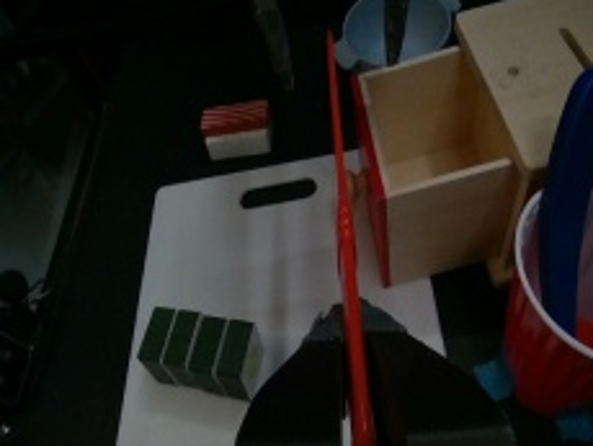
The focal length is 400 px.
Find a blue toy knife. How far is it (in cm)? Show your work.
Position in the image: (576, 153)
Opposite edges: (541, 192), (590, 201)
Apparent span = √((590 − 541)² + (201 − 192)²) = 50 px
Physical span ≈ 3.0 cm
Distance from the camera = focal length × physical span / apparent span = 400 × 3.0 / 50 = 24.0 cm
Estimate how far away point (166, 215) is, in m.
0.436
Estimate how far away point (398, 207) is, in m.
0.296
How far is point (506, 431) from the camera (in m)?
0.073
